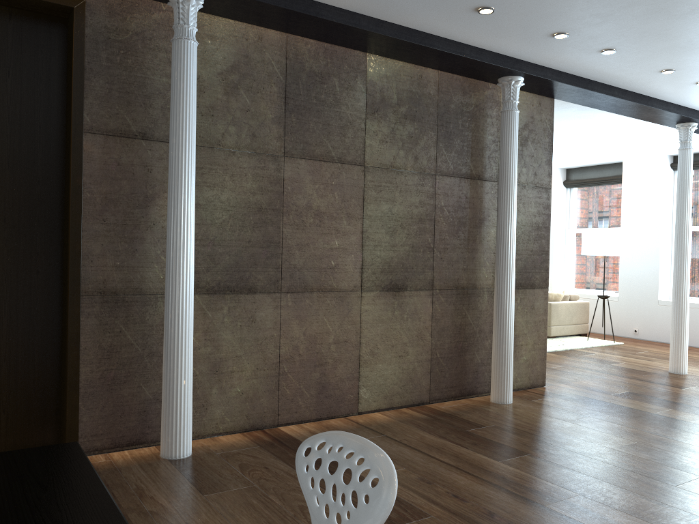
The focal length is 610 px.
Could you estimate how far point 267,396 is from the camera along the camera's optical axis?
14.5 ft

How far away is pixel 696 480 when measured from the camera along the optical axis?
142 inches

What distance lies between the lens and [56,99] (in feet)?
12.6

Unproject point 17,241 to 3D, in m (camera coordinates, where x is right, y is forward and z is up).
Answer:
(-2.05, 3.73, 0.13)

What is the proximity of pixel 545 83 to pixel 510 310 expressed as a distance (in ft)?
6.87

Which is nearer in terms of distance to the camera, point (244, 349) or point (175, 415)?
point (175, 415)

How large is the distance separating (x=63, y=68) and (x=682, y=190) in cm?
649

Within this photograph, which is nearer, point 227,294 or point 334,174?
point 227,294

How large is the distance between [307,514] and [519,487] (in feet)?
4.10

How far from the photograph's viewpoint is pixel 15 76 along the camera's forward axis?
370 cm

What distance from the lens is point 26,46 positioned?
3732 millimetres

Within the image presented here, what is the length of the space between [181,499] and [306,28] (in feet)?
10.4

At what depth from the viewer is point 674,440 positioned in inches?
174

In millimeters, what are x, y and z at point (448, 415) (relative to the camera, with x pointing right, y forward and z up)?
(812, 4952, -1254)

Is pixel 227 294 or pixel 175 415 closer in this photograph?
pixel 175 415

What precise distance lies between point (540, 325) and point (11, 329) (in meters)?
4.63

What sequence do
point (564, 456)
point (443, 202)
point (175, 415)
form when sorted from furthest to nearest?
1. point (443, 202)
2. point (564, 456)
3. point (175, 415)

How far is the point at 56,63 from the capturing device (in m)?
3.82

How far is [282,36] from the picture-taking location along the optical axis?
4420 mm

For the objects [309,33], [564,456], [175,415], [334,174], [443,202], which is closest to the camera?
[175,415]

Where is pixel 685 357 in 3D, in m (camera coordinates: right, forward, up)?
(3.87, 6.98, -1.11)

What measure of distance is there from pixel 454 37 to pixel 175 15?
6.99 ft

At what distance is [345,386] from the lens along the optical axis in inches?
189
